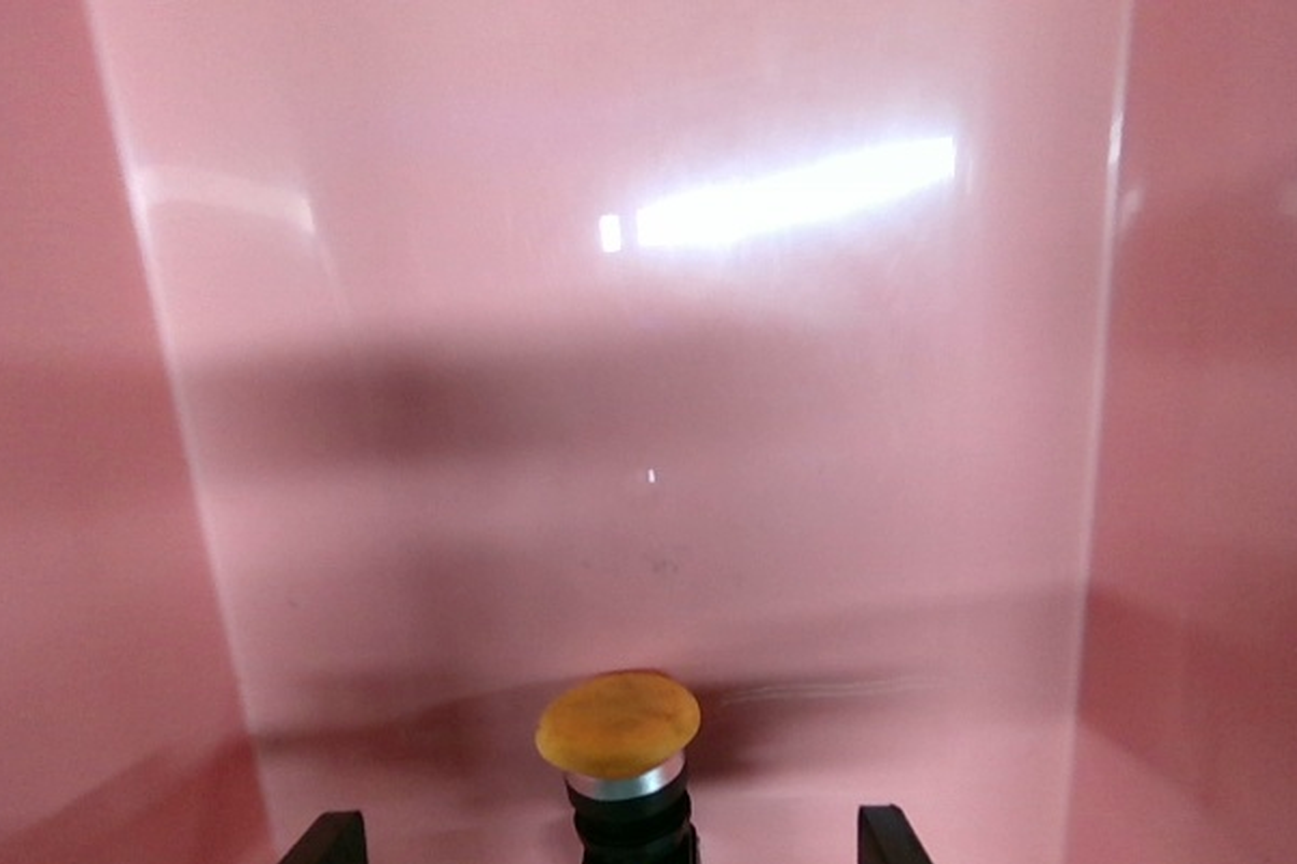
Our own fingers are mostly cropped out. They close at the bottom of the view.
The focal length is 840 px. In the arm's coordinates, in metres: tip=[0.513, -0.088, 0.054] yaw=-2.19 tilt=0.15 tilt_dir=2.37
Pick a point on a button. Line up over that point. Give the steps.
Button: pixel (621, 830)
Spot straight below the gripper: (623, 749)
Error right in the image ≈ 0.000 m
Error up in the image ≈ -0.019 m
Image right, in the arm's axes = (cos(yaw), sin(yaw)) = (cos(-2.19), sin(-2.19)) = (-0.580, -0.814)
Image up, in the arm's axes = (-sin(yaw), cos(yaw)) = (0.814, -0.580)
Move = error right · image right + error up · image up = 0.000 · (-0.580, -0.814) + (-0.019) · (0.814, -0.580) = (-0.015, 0.011) m
New position = tip + move = (0.513, -0.088) + (-0.015, 0.011) = (0.498, -0.077) m
Length of the move = √((-0.015)² + 0.011²) = 0.019 m
Lined up before the move (within 0.02 m)? 0.019 < 0.02, so yes
